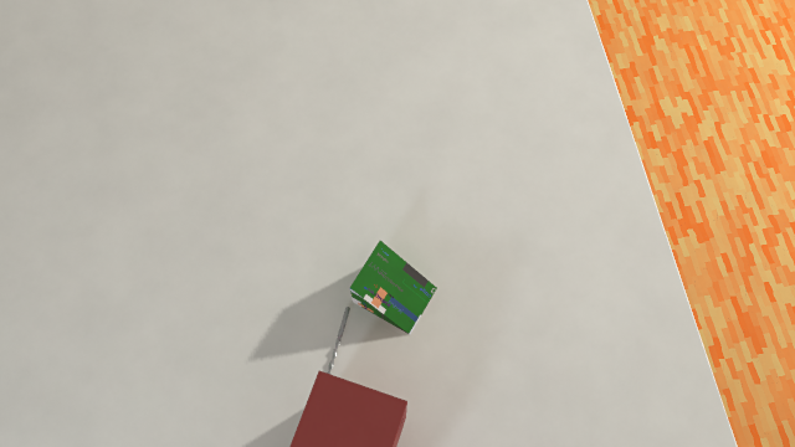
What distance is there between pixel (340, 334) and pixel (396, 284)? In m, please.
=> 0.07 m.
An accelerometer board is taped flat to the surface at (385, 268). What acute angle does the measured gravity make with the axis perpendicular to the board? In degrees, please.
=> 37 degrees.
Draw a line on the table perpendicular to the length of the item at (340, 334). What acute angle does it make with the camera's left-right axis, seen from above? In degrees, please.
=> 14 degrees.
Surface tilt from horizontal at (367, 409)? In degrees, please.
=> 0 degrees.
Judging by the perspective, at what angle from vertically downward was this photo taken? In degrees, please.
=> 22 degrees.
